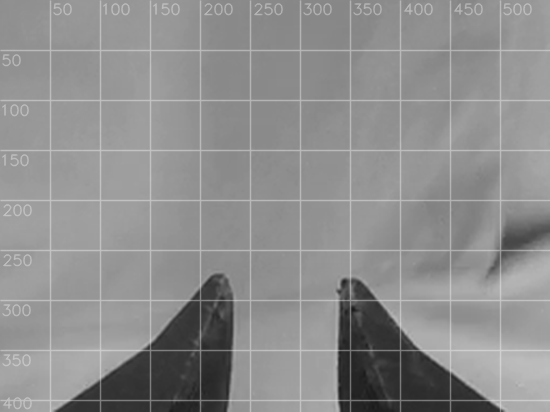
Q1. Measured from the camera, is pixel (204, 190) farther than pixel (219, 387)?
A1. yes

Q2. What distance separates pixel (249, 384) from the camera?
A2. 11.3 inches

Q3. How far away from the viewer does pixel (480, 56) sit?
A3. 10.2 inches

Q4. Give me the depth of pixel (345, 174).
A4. 10.5 inches

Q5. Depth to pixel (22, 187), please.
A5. 10.2 inches

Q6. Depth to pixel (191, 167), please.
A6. 10.2 inches

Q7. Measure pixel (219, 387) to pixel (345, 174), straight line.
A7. 6.5 inches

